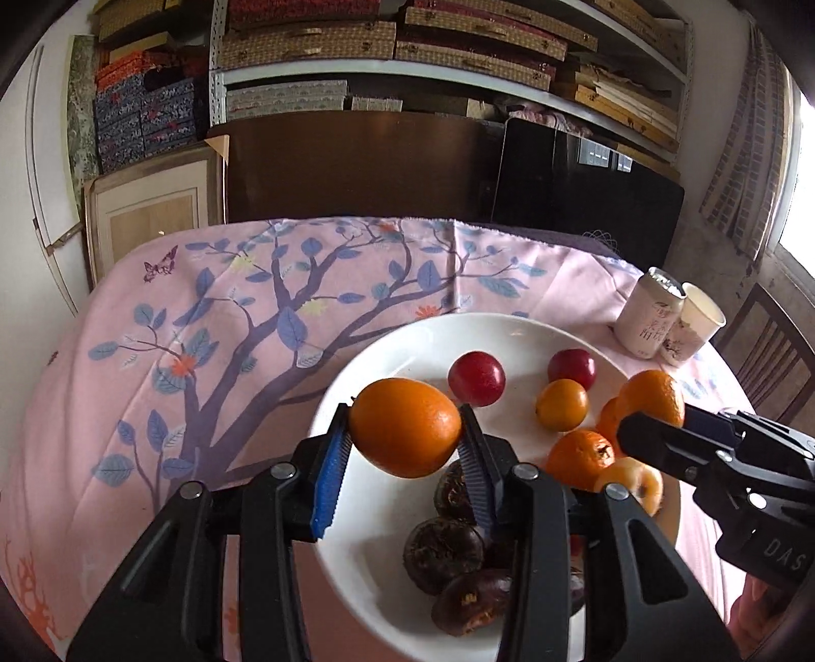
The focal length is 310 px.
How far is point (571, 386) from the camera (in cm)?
19.1
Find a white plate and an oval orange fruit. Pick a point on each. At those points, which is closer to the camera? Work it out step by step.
White plate: pixel (380, 506), depth ≈ 15.8 cm
Oval orange fruit: pixel (403, 423), depth ≈ 9.7 cm
Depths: 9.7 < 15.8
Answer: oval orange fruit
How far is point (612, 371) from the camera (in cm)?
22.0
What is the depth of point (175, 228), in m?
0.788
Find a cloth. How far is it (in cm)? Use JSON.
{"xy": [196, 366], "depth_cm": 22.0}
